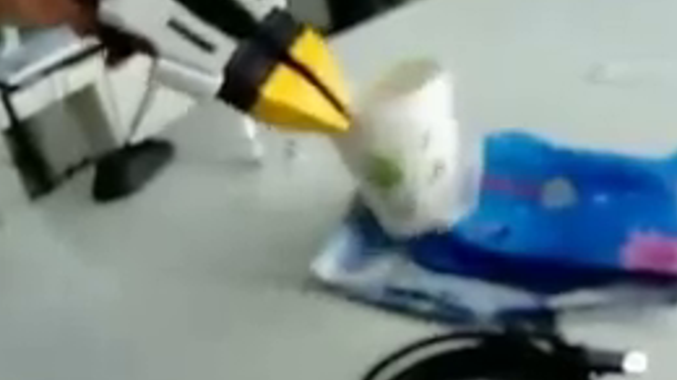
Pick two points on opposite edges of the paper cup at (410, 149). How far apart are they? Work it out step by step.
Actual size: about 6.1 cm
Edge pixels: (352, 171), (462, 131)
Size in pixels = sqrt((462 - 352)^2 + (171 - 131)^2) = 117 px
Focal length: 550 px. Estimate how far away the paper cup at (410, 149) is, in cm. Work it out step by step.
Depth = focal length * actual size / size in pixels = 550 * 6.1 / 117 = 28.7 cm
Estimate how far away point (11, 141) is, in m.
1.555
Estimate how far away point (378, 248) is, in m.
0.322
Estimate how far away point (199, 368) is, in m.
0.268
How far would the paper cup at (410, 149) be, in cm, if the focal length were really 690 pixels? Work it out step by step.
Depth = focal length * actual size / size in pixels = 690 * 6.1 / 117 = 36.0 cm
